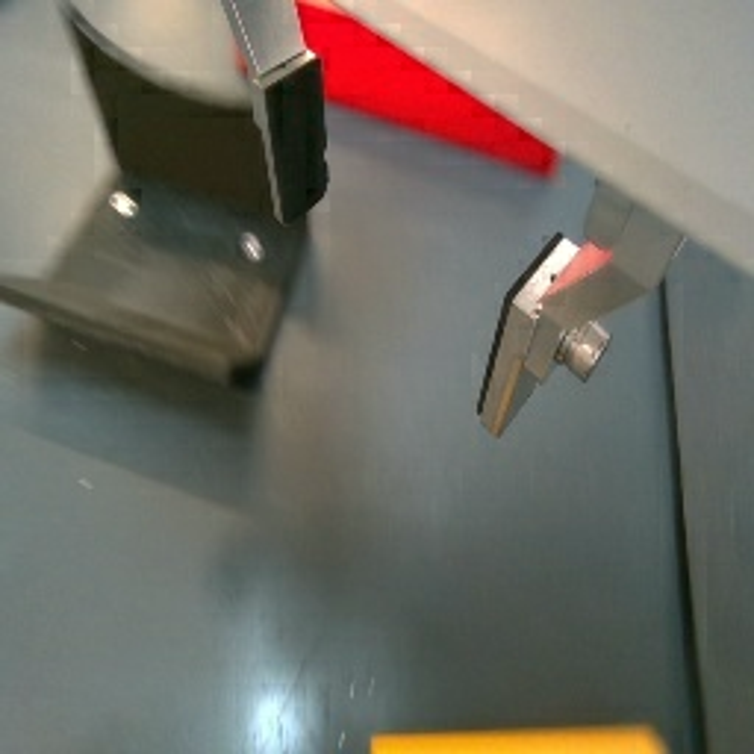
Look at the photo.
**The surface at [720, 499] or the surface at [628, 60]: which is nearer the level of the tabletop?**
surface at [720, 499]

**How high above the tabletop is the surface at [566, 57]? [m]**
0.161

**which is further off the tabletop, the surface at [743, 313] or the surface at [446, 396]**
surface at [743, 313]

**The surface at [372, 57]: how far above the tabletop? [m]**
0.031

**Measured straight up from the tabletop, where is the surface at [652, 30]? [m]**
0.167

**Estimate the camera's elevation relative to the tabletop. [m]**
0.195

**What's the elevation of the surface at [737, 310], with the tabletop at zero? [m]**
0.030

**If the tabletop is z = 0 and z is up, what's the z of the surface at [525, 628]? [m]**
0.000

